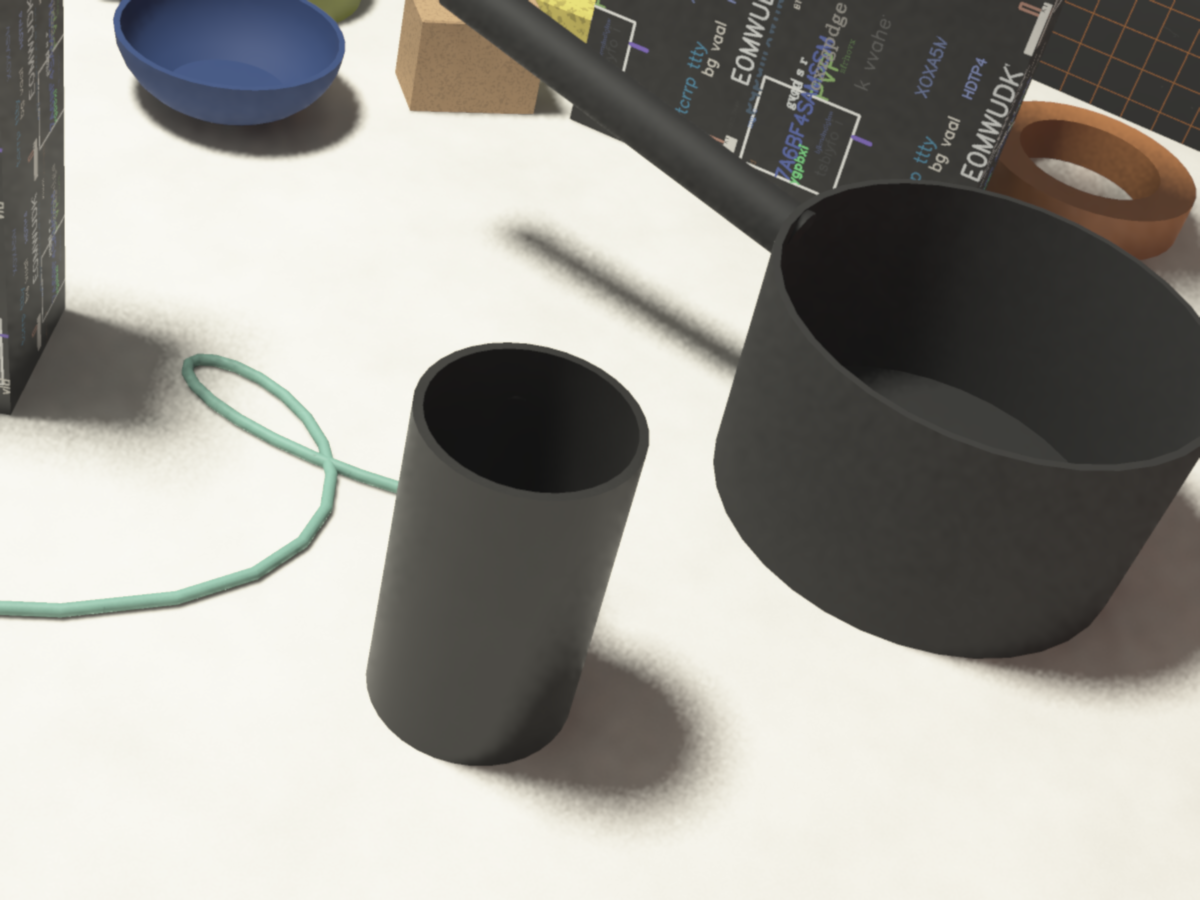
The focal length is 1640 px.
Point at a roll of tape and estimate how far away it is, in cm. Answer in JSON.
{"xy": [1105, 158], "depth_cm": 88.9}
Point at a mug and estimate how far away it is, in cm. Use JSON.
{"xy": [498, 552], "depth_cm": 44.9}
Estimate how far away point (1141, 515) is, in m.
0.56
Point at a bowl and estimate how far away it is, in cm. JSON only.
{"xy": [230, 55], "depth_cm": 78.9}
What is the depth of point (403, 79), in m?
0.80
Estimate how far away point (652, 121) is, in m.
0.62
